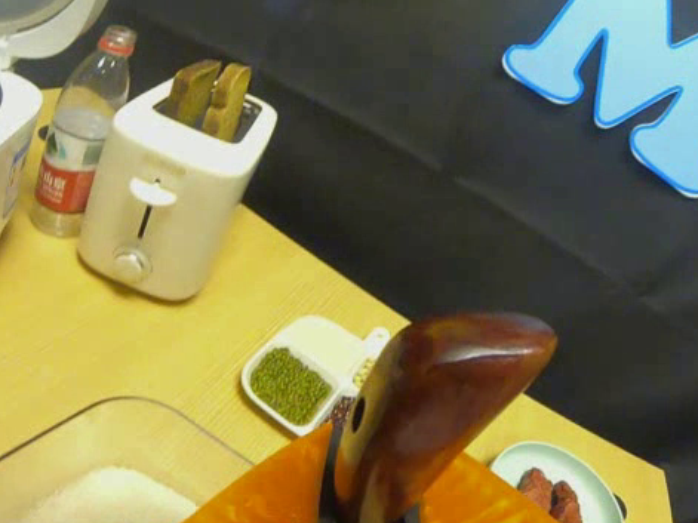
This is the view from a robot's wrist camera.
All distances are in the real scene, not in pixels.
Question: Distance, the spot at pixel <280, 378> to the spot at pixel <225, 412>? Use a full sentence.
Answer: The vector from the spot at pixel <280, 378> to the spot at pixel <225, 412> has a length of 6.3 centimetres.

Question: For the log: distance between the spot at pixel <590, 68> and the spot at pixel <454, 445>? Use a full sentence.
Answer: Measured point to point, the spot at pixel <590, 68> and the spot at pixel <454, 445> are 61.8 centimetres apart.

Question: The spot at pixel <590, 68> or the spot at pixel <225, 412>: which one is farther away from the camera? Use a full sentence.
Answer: In this photo, of the spot at pixel <590, 68> and the spot at pixel <225, 412>, the more distant one is the spot at pixel <590, 68>.

